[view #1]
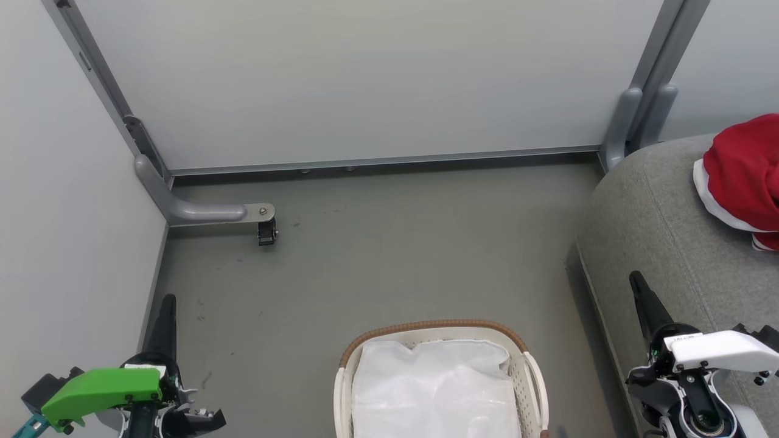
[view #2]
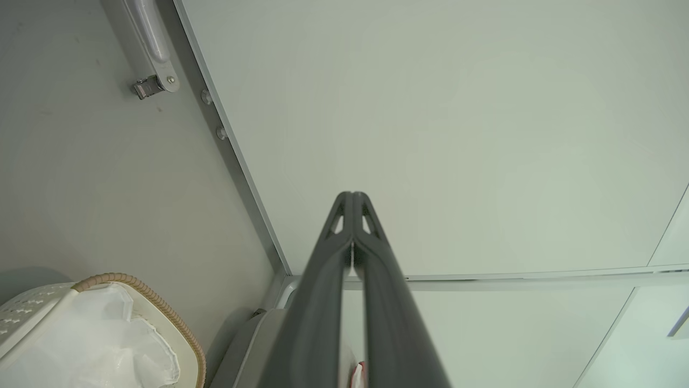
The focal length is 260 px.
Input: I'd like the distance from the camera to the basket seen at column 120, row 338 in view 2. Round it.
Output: 37 centimeters
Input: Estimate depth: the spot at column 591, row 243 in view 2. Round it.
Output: 67 centimeters
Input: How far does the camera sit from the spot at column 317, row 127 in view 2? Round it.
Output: 61 centimeters
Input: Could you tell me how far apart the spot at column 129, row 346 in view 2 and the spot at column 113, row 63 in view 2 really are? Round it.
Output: 47 centimeters
